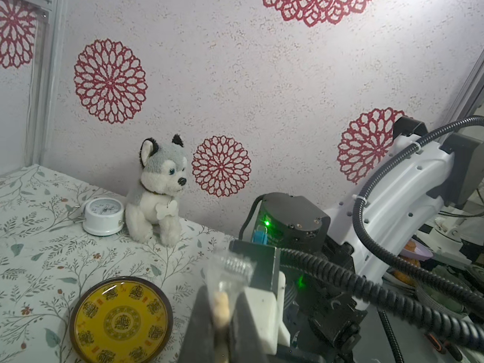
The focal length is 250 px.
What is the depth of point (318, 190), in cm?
69.8
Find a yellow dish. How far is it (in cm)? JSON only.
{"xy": [120, 320], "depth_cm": 40.0}
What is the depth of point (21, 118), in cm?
66.7
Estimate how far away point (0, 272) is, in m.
0.411
